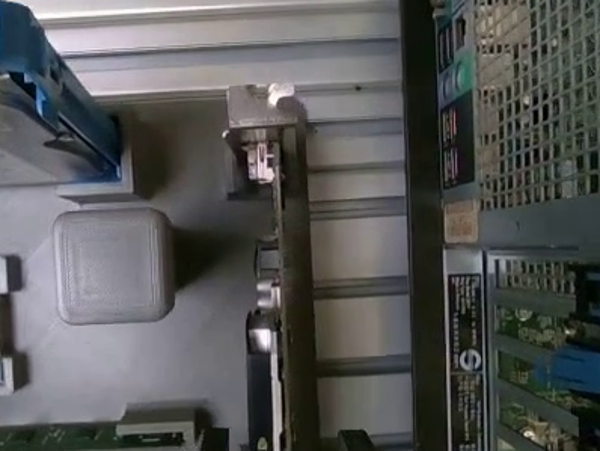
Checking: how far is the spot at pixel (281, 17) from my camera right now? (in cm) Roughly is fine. approx. 30 cm
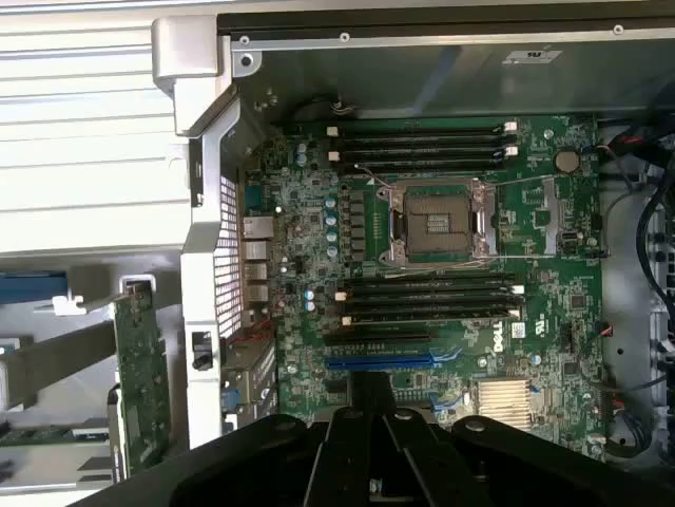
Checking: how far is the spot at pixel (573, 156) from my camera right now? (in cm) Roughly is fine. approx. 35 cm
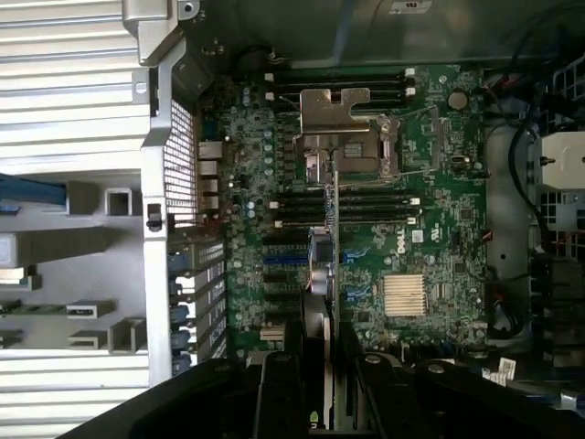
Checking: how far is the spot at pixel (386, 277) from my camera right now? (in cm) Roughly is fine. approx. 38 cm
